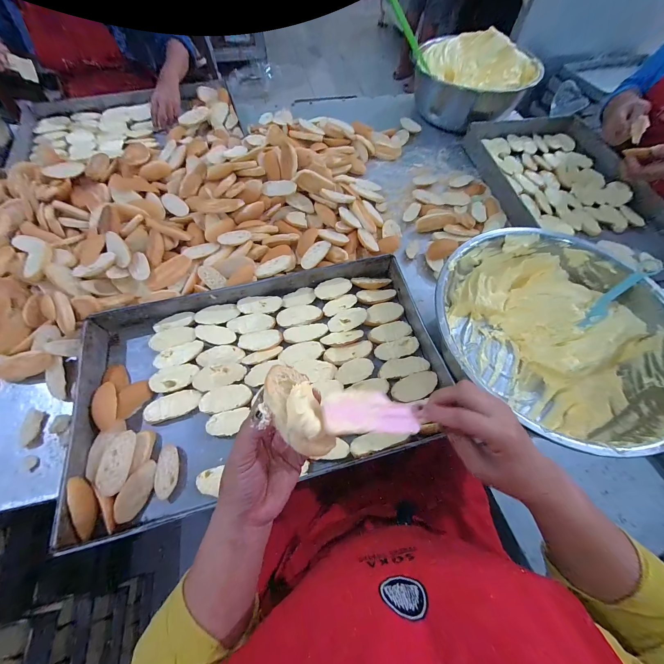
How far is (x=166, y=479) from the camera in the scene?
0.430 metres

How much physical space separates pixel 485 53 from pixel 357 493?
4.258 ft

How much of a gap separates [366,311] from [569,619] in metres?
0.455

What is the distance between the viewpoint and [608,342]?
484 mm

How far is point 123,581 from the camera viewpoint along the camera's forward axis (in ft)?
2.165

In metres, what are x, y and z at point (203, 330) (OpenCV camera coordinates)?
(-0.252, -0.002, 0.548)

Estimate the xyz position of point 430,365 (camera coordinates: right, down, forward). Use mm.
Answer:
(185, 63, 524)

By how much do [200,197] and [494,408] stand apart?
0.718 meters

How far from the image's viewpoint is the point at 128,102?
0.967 meters

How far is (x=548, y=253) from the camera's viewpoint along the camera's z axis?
54.0 cm

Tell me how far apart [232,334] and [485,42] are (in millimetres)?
1191

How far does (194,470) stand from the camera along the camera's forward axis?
0.453 metres

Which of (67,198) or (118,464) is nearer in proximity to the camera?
(118,464)

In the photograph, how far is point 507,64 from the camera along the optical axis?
86.2 cm

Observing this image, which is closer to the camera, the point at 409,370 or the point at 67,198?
the point at 409,370

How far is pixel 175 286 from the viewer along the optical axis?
581 mm

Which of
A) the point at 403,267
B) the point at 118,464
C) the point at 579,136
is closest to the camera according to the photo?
the point at 118,464

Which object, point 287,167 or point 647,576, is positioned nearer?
point 647,576

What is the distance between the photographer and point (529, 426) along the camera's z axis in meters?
0.365

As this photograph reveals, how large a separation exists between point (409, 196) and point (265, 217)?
1.265ft

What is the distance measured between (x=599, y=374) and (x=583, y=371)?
27 millimetres

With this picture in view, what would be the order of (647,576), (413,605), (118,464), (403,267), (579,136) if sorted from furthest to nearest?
1. (579,136)
2. (403,267)
3. (118,464)
4. (647,576)
5. (413,605)

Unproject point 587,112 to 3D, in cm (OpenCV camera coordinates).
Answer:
(144.7, -124.5, 158.4)
